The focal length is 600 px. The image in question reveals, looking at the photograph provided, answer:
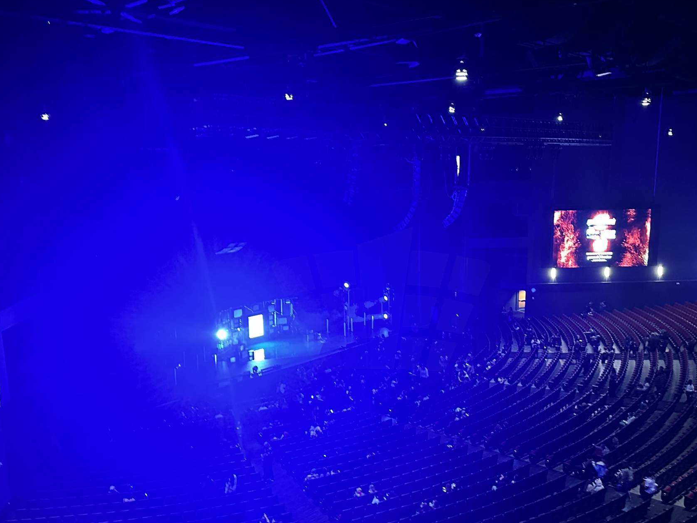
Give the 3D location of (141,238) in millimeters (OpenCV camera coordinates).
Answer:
(-5201, -566, 15423)

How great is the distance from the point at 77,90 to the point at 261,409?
9.59m

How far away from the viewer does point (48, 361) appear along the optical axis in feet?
44.2

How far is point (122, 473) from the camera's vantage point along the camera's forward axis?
1299 centimetres

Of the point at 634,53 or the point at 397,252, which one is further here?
the point at 397,252

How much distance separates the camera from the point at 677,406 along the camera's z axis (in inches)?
581

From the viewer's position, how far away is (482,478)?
37.6 ft

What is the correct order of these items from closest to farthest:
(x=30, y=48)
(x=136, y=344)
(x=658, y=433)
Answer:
(x=30, y=48), (x=658, y=433), (x=136, y=344)

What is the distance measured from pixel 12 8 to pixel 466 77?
7.42 meters

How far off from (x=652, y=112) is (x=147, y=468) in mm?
23954

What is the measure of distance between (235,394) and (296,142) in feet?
27.6

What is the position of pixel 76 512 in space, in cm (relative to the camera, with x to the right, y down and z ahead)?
(-501, 465, 1102)

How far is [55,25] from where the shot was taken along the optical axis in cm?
1066

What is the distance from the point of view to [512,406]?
15.4m

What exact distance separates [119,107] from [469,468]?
10.3 metres

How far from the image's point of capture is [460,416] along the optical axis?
50.5 ft

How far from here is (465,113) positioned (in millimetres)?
19477

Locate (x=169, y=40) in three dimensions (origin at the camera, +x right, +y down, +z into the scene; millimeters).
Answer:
(-3415, -4235, 12008)

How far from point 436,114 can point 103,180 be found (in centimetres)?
988

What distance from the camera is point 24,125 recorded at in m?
12.1

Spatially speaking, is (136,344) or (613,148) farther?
(613,148)

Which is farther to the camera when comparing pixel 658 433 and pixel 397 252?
pixel 397 252

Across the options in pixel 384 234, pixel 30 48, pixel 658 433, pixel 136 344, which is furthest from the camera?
pixel 384 234
